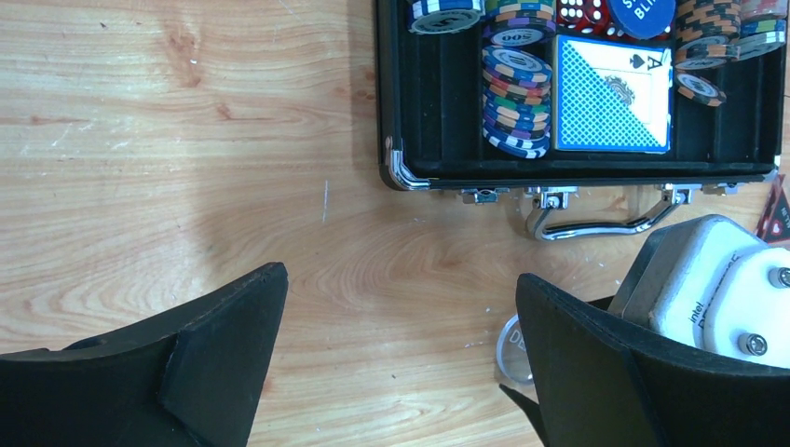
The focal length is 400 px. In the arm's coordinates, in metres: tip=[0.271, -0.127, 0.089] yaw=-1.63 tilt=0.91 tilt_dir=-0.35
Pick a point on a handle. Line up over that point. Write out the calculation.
Handle: pixel (675, 195)
Where the gripper would land: (353, 258)
Offset right in the picture ≈ 0.206 m
Offset up in the picture ≈ 0.041 m
Picture right, in the arm's axes = (cos(yaw), sin(yaw)) = (cos(-1.63), sin(-1.63)) = (-0.059, -0.998)
Picture up, in the arm's axes = (-sin(yaw), cos(yaw)) = (0.998, -0.059)
Move = offset right · picture right + offset up · picture up = 0.206 · (-0.059, -0.998) + 0.041 · (0.998, -0.059) = (0.029, -0.208) m
Target = tip + move = (0.271, -0.127) + (0.029, -0.208) = (0.300, -0.335) m
Distance to move = √(0.029² + (-0.208)²) = 0.210 m
Lined up before moving (within 0.02 m)? 0.210 ≥ 0.02, so no
